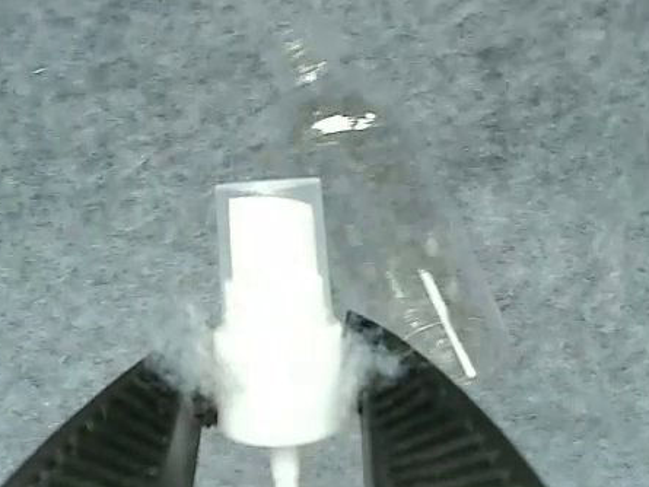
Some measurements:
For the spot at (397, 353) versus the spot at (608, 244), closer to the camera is the spot at (397, 353).
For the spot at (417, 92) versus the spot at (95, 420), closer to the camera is the spot at (95, 420).
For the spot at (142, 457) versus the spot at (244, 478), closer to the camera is the spot at (142, 457).
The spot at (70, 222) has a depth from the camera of 21.4 centimetres.
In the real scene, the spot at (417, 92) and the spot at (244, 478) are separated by 15.4 centimetres, point to point.
